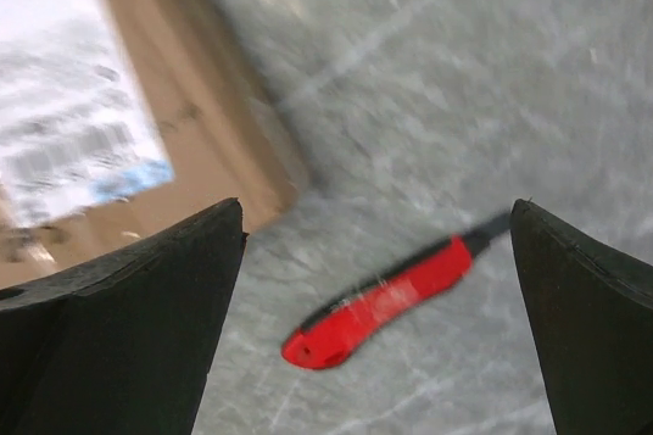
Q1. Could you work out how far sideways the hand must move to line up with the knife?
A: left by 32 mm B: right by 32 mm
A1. A

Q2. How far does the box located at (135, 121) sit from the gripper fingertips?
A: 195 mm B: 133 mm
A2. B

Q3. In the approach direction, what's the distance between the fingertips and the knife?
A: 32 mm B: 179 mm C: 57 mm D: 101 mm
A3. A

